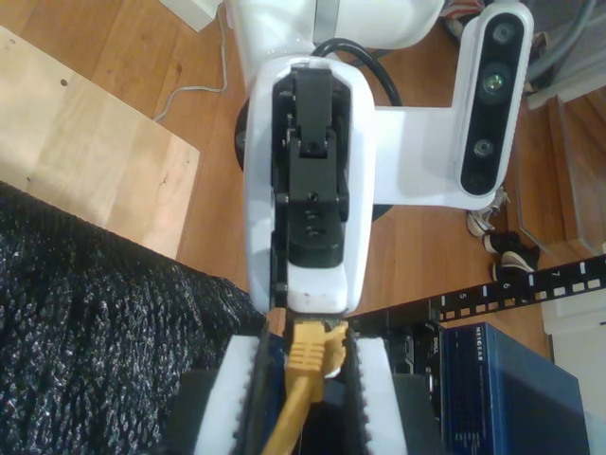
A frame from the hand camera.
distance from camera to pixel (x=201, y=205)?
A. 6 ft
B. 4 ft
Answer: A
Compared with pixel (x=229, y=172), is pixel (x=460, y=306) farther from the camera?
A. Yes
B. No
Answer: B
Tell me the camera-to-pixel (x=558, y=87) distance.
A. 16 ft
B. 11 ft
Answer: B
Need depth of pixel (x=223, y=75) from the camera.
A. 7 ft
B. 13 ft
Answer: A
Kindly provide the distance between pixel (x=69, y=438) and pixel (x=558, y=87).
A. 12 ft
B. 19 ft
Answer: A
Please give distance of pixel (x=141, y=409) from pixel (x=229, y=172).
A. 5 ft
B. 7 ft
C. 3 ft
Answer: A
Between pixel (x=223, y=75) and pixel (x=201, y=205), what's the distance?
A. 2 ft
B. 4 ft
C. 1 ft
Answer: A
